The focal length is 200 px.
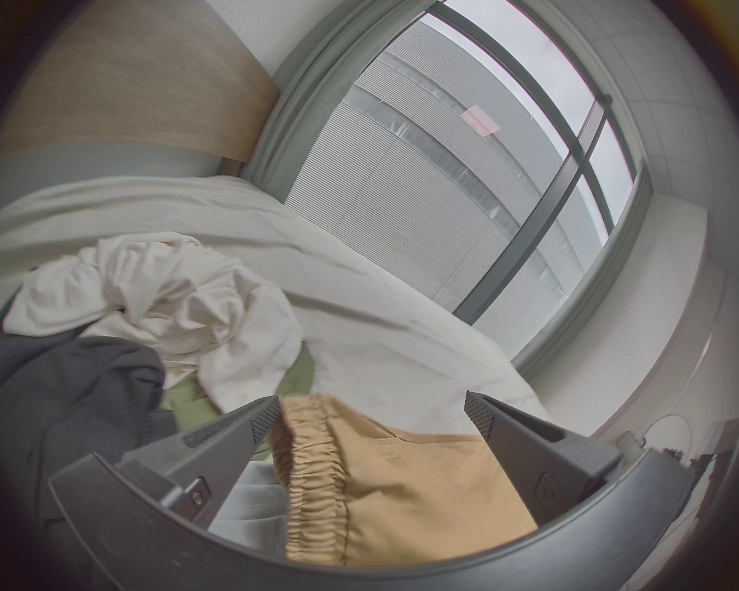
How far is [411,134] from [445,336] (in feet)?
3.382

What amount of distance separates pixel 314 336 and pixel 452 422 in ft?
0.971

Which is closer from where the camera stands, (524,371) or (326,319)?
(326,319)

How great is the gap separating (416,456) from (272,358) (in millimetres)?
223

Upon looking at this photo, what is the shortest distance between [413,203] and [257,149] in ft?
2.777

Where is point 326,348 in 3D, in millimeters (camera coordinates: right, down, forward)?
(-66, 81, 302)

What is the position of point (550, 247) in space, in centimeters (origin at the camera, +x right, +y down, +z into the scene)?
(128.5, -34.2, 111.2)

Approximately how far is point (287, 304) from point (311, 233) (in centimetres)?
55.5

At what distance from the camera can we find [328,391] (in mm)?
239

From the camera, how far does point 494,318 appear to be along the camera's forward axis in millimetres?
1322

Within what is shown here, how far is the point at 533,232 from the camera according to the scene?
1074 millimetres

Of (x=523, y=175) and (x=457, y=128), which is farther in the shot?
(x=523, y=175)

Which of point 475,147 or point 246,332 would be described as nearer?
point 246,332

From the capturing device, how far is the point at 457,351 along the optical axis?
0.660 m

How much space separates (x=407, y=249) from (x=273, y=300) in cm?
103.0

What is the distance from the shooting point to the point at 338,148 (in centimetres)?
89.0

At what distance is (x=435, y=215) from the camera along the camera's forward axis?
1094 mm

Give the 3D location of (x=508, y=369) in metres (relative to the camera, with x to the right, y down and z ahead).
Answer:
(0.804, 0.426, 0.978)

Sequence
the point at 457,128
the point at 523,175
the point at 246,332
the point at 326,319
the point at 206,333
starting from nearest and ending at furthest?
1. the point at 206,333
2. the point at 246,332
3. the point at 326,319
4. the point at 457,128
5. the point at 523,175

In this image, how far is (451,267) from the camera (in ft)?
4.110

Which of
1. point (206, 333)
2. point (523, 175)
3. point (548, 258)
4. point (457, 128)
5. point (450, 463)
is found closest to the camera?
point (206, 333)

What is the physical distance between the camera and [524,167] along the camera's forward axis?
98.2 centimetres

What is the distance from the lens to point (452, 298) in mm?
1355
